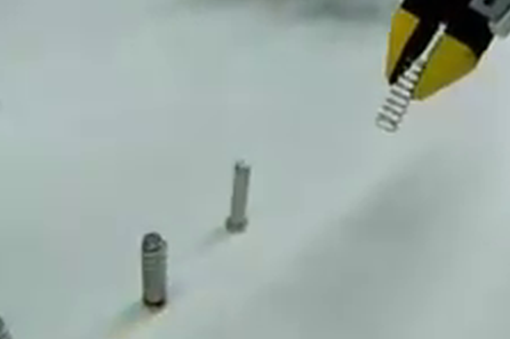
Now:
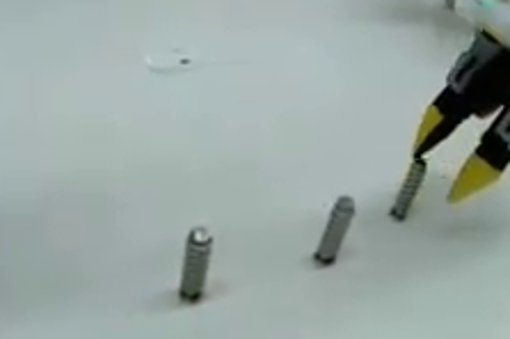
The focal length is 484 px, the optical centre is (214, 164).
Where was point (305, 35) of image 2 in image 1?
[124, 40]
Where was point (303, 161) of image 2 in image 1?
[124, 186]
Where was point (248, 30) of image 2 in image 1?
[62, 50]
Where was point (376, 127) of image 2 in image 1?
[205, 125]
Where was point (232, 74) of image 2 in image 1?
[44, 104]
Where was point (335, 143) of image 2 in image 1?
[159, 155]
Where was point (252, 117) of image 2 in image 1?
[66, 149]
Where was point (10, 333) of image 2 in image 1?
out of view
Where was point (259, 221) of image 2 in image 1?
[81, 270]
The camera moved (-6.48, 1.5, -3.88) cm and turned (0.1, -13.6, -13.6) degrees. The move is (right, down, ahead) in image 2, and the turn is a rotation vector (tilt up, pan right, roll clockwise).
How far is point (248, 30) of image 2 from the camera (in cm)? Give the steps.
In image 1: (62, 50)
Lens distortion: too large to triangulate
Depth by eye ~ 70.2 cm
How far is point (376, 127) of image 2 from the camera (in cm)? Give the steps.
In image 1: (205, 125)
Lens distortion: too large to triangulate
Depth by eye ~ 51.1 cm
